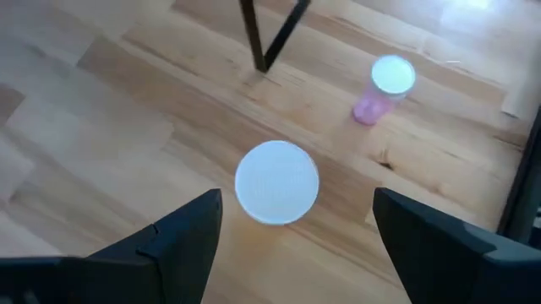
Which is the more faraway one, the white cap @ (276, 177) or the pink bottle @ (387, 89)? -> The pink bottle.
